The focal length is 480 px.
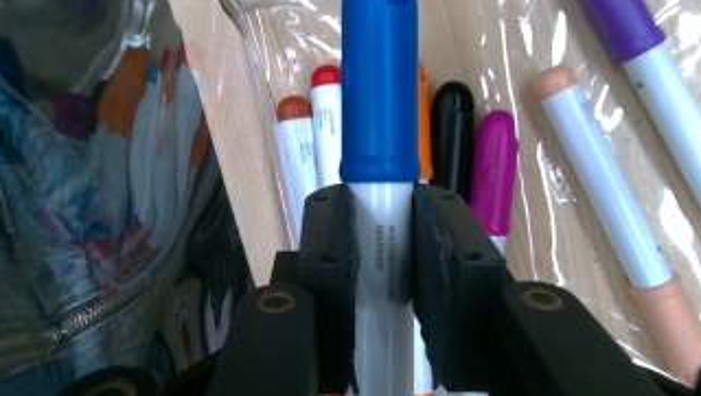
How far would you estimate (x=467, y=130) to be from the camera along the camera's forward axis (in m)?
0.181

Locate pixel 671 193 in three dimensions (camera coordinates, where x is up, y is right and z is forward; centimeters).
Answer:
(0.2, 12.6, 18.9)

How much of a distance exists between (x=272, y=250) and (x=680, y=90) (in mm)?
167

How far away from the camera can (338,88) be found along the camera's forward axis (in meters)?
0.189

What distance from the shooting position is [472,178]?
0.184 meters

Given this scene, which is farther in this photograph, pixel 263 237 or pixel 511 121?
pixel 263 237

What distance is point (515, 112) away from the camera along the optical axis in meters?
0.191

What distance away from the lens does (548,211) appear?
19.4cm

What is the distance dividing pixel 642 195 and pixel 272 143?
15.1 cm

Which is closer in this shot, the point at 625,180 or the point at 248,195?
the point at 625,180

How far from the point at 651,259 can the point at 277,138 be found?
0.154 m

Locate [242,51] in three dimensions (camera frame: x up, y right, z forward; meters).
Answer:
(0.062, -0.046, 0.199)

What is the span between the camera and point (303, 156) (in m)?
0.190

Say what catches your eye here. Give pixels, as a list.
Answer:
- blue-capped marker (380, 257)
- orange-capped marker (426, 125)

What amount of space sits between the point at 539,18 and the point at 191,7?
5.63 inches

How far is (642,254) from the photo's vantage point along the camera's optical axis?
183mm

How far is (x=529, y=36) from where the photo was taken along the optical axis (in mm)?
188
